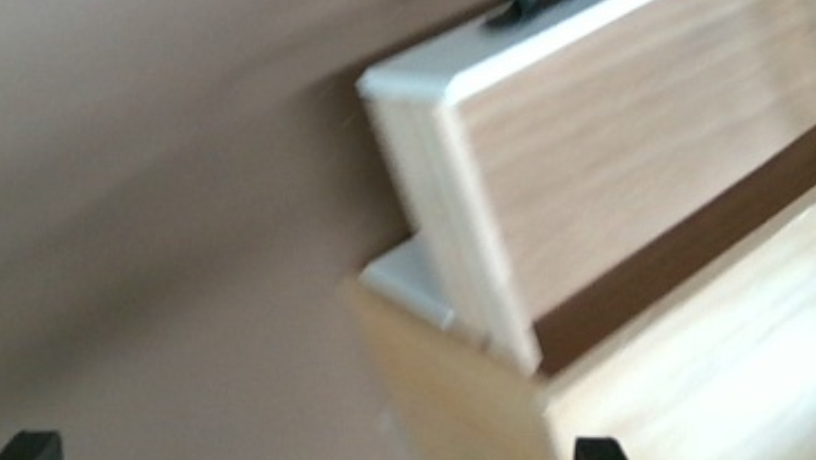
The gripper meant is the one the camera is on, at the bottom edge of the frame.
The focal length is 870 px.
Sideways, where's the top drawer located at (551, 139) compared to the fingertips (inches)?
Right 4.4 in.
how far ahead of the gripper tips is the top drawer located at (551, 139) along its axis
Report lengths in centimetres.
Around 34.4 cm.
